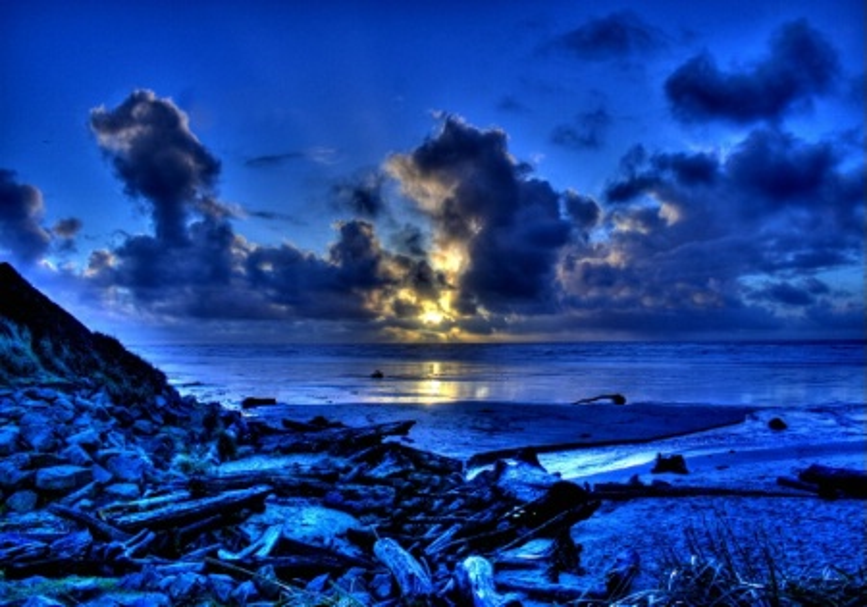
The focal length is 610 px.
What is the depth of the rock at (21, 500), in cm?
723.8
